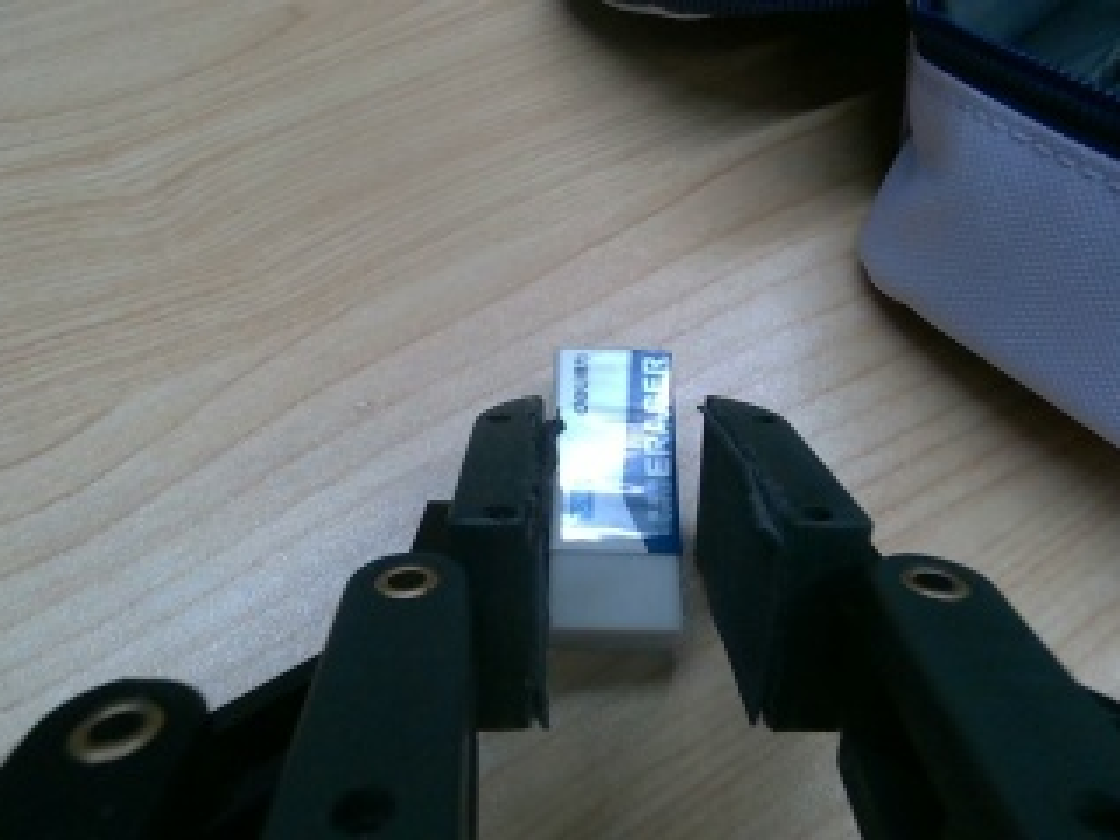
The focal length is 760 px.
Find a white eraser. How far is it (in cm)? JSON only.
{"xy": [614, 530], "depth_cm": 9.2}
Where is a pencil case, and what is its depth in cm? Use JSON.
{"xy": [1076, 229], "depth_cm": 9.7}
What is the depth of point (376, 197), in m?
0.150
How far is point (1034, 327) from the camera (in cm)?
10.5
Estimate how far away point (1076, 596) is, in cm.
10.8
